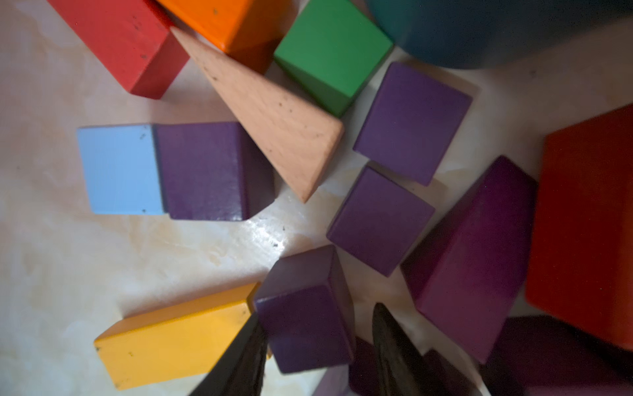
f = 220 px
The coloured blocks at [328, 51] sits three inches from the camera.
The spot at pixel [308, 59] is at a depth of three inches.
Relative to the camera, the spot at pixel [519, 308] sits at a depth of four inches.
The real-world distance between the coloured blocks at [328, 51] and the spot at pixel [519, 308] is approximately five inches.
